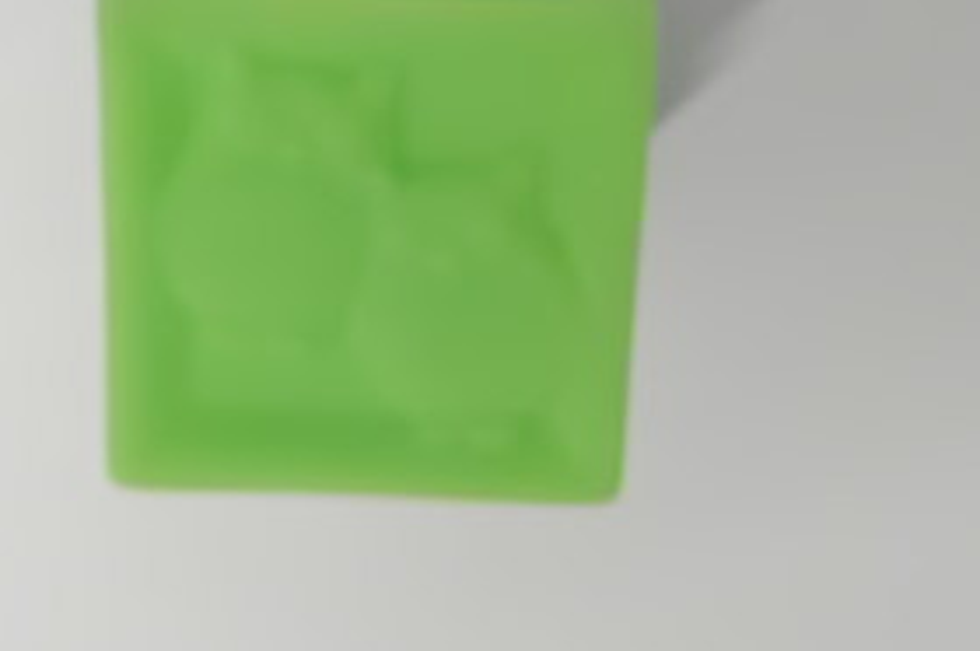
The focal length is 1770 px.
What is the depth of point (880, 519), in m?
0.30
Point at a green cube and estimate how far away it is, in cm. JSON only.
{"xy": [376, 120], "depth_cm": 17.6}
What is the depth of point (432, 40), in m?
0.17
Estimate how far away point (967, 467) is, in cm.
29.9
